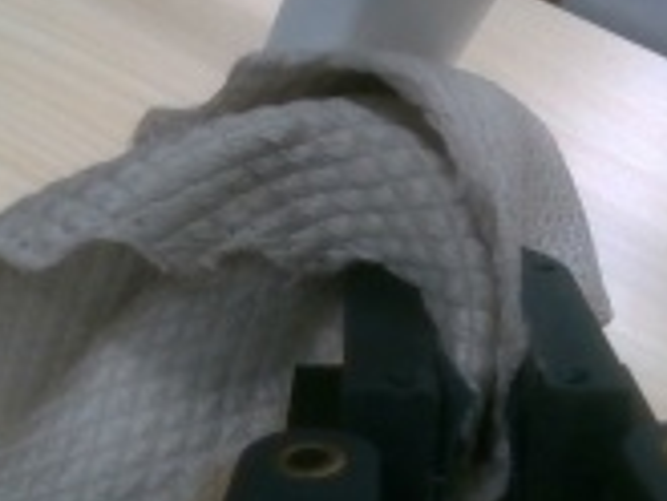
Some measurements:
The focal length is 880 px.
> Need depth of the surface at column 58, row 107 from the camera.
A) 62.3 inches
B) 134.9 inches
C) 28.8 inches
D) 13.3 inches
D
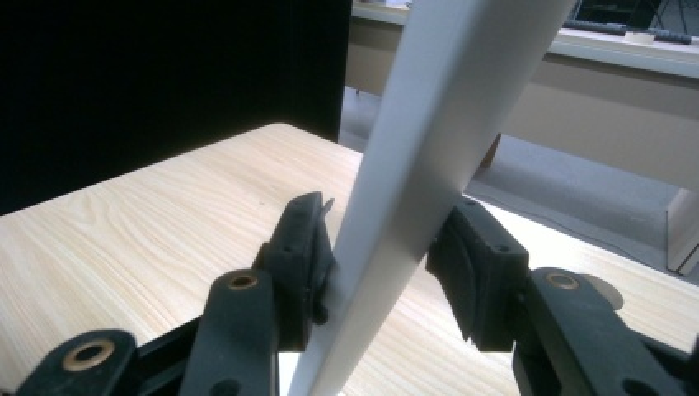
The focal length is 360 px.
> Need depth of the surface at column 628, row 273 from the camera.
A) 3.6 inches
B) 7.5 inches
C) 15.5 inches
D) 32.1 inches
C
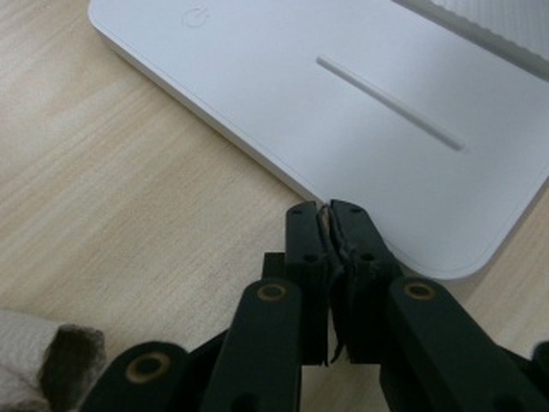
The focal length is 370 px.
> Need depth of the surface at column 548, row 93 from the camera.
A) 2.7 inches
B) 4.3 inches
B
